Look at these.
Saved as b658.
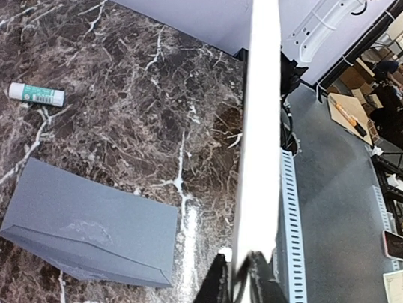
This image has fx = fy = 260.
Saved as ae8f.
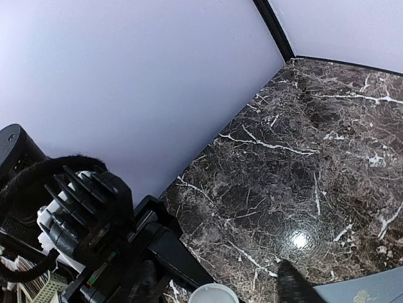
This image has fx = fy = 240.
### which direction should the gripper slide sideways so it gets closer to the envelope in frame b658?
left

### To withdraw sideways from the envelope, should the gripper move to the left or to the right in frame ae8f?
left

